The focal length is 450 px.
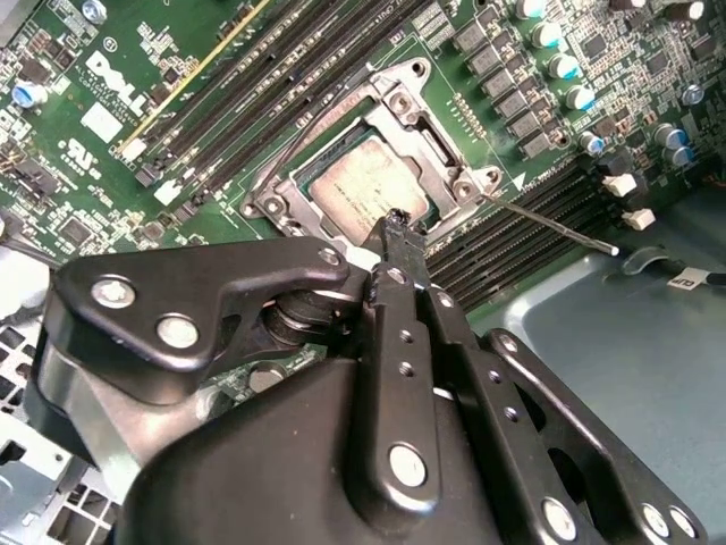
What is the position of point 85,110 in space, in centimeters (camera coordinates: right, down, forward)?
(-11.4, -6.6, 18.4)

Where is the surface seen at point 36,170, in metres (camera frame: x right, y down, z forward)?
(-0.142, -0.043, 0.194)

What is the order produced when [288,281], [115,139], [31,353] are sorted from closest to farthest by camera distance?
[288,281] < [115,139] < [31,353]

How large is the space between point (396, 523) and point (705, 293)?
17.0 cm

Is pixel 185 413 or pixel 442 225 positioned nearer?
pixel 185 413

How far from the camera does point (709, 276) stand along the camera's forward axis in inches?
6.63

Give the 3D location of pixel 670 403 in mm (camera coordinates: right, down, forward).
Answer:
(104, 45, 149)

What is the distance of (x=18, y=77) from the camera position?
178mm

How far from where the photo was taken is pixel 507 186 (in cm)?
20.0

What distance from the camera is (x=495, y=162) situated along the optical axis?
0.20 meters

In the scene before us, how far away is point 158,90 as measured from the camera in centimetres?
17.9

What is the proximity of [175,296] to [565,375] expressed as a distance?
0.16 m

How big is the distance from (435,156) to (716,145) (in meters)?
0.12

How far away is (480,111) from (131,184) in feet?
0.51

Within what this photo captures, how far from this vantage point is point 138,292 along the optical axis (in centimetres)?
7.4

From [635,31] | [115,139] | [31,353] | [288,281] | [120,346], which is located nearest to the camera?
[120,346]

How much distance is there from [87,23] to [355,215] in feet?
0.41

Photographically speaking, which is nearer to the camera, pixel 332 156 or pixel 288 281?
pixel 288 281

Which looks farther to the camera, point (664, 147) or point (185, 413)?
point (664, 147)

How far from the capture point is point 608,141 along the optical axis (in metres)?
0.19

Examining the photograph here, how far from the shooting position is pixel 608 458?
88 millimetres

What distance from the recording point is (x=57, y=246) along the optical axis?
0.22 m

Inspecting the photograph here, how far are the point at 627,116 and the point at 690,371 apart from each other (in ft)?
0.34
